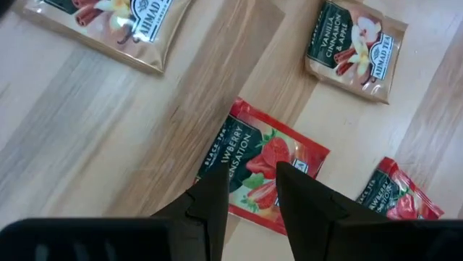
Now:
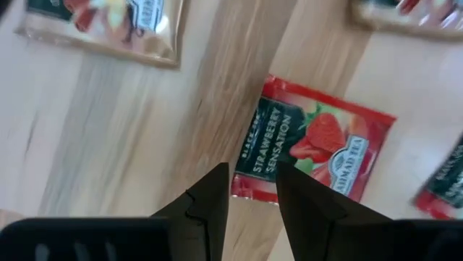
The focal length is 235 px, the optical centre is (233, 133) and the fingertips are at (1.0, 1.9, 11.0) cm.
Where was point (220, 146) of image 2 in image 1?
[186, 152]
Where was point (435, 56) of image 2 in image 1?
[358, 110]
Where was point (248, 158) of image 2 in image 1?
[209, 166]
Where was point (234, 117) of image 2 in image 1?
[203, 128]
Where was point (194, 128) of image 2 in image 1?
[166, 132]
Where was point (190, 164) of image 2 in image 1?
[156, 164]
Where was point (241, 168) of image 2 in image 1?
[203, 174]
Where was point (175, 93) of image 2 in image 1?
[154, 98]
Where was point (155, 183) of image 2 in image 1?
[117, 178]
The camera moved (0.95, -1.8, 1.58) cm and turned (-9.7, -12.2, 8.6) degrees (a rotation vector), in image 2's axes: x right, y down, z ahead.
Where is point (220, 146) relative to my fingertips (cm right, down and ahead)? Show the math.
Same point in image 1: (186, 152)
Lens distortion: small
Corrected for the turn = (186, 152) rotated by (9.7, 12.2, -8.6) degrees = (237, 115)
Parallax in y = 115 - 146 = -31 px
Pixels from centre = 115 - 133 = -18 px
Depth = (focal length · move down - pixels from centre · move ahead) / parallax = (235 · (-1.8) - (-18) · 1.58) / (-31) = (-423 - (-28.44)) / (-31) = -394.56 / (-31) = 12.7 cm
Right of the camera = (x - centre x) · depth / focal length = (220 - 233) · 12.7 / 235 = -0.7 cm
Down from the camera = (y - centre y) · depth / focal length = (146 - 133) · 12.7 / 235 = 0.7 cm
Offset = (right, down, depth) - fingertips = (-0.7, 0.7, 12.7) - (1.0, 1.9, 11.0) = (-1.7, -1.2, 1.7) cm
Would closing now pinch that exact spot? no
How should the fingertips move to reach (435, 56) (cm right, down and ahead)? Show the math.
Same point in image 1: (358, 110)
Lens distortion: small
Corrected for the turn = (358, 110) rotated by (9.7, 12.2, -8.6) degrees = (430, 35)
Parallax in y = 35 - 56 = -21 px
Pixels from centre = 35 - 133 = -98 px
Depth = (focal length · move down - pixels from centre · move ahead) / parallax = (235 · (-1.8) - (-98) · 1.58) / (-21) = (-423 - (-154.84)) / (-21) = -268.16 / (-21) = 12.8 cm
Right of the camera ≈ 11.2 cm
Down from the camera ≈ -4.2 cm
Offset = (right, down, depth) - fingertips = (11.2, -4.2, 12.8) - (1.0, 1.9, 11.0) = (10.2, -6.1, 1.8) cm
Would closing now pinch that exact spot? no
